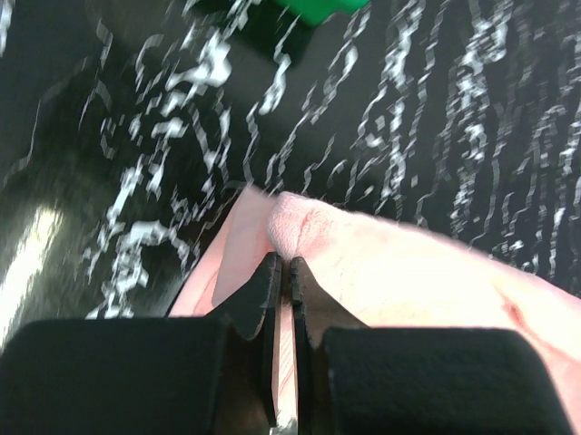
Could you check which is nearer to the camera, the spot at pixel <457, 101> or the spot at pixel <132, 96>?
spot at pixel <132, 96>
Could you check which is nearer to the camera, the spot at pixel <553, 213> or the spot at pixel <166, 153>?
spot at pixel <166, 153>
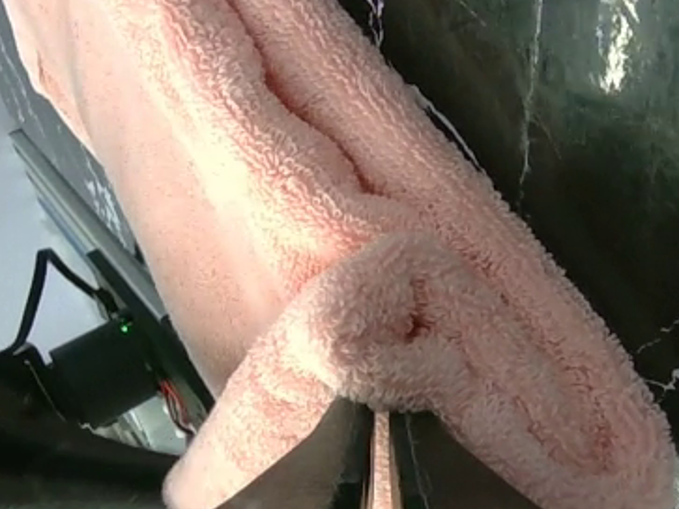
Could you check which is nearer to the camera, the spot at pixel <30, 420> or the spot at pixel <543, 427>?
spot at pixel <543, 427>
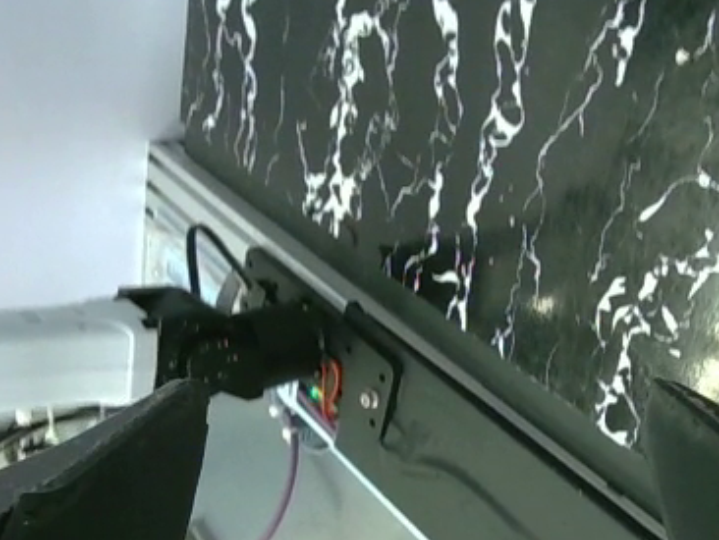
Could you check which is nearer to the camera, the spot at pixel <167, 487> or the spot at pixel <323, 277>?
spot at pixel <167, 487>
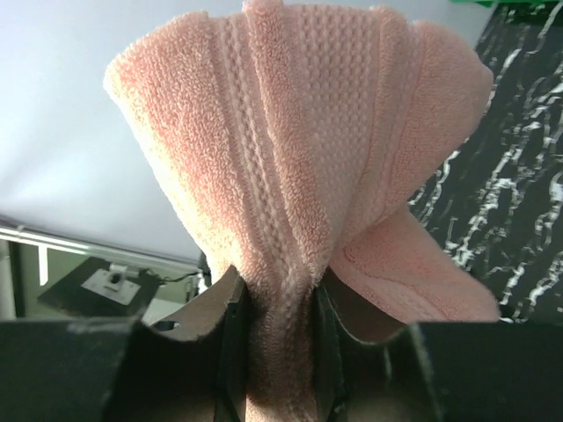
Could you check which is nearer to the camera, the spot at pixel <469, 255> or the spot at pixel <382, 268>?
spot at pixel <382, 268>
